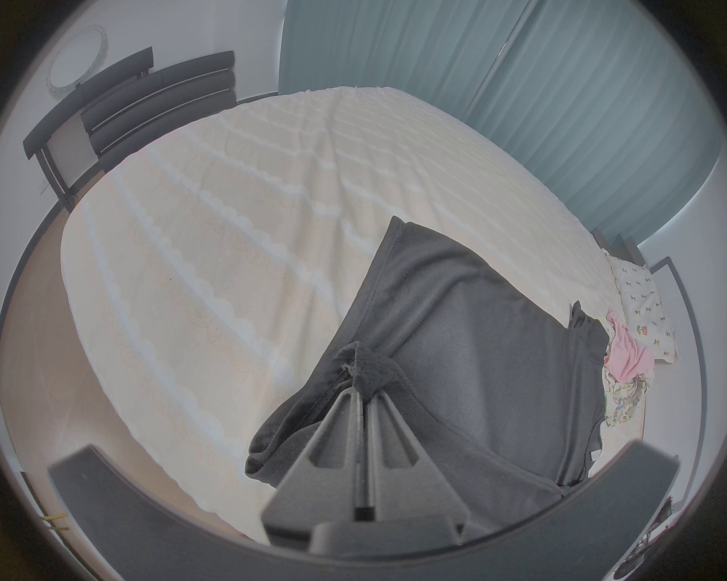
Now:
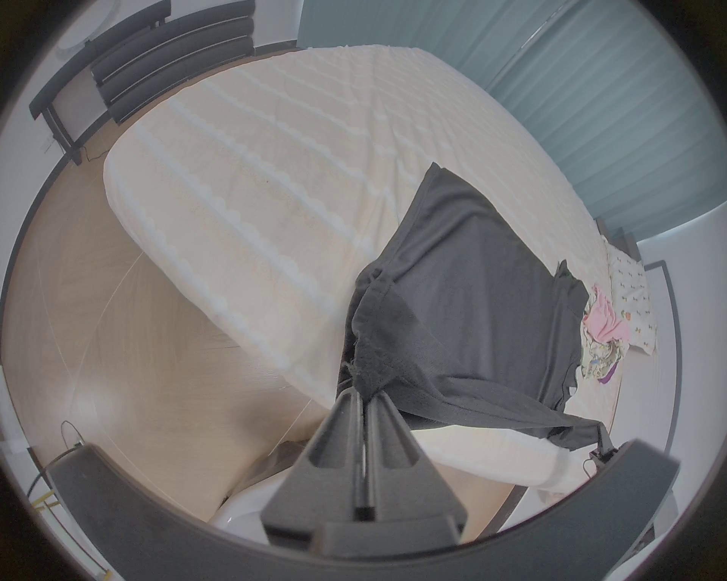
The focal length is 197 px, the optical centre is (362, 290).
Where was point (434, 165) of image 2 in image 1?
[395, 220]
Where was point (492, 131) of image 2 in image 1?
[473, 162]
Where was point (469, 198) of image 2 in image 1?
[450, 258]
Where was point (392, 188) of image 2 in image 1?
[331, 267]
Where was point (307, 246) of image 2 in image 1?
[207, 373]
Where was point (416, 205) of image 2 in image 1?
[368, 287]
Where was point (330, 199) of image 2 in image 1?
[240, 299]
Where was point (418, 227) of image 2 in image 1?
[370, 324]
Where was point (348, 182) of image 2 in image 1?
[269, 268]
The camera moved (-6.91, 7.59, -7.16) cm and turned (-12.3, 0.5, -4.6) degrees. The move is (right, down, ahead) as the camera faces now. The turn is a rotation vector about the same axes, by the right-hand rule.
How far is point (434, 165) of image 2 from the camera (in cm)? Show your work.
In image 1: (395, 220)
Lens distortion: too large to triangulate
Estimated depth ≈ 27.1 cm
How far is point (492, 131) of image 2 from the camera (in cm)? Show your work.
In image 1: (473, 162)
Lens distortion: too large to triangulate
Estimated depth ≈ 45.3 cm
